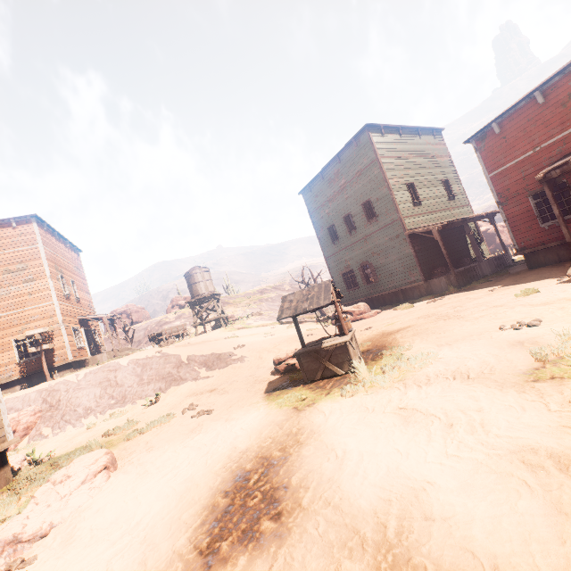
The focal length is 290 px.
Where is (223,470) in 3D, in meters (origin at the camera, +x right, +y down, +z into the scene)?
(-0.93, 2.78, 4.28)

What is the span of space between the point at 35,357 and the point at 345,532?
22.7 m

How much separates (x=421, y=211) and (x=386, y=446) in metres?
17.8

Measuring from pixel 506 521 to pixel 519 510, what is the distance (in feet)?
0.47

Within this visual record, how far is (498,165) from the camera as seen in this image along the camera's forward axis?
13.6 meters

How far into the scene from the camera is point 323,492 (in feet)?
10.1

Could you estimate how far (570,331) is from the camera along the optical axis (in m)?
4.79

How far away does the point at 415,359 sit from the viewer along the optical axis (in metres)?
5.97

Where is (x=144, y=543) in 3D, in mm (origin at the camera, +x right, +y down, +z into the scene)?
(-1572, 2889, 3193)

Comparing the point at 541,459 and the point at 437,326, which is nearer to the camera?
the point at 541,459

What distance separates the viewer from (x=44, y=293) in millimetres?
18812

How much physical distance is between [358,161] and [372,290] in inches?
345

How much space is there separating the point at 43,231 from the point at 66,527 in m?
22.5

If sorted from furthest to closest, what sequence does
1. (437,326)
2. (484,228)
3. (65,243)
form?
(484,228)
(65,243)
(437,326)

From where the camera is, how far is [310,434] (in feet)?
14.7

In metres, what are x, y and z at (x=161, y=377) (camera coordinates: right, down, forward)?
(-5.98, 4.44, 13.72)

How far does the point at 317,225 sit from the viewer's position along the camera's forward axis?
23875mm

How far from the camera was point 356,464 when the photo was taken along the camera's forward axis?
11.0ft

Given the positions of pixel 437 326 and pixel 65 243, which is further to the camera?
pixel 65 243

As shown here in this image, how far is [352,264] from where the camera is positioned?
846 inches

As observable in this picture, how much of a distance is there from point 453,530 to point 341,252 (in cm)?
2078

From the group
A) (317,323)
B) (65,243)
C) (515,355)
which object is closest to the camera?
(515,355)

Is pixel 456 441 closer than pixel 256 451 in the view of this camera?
Yes
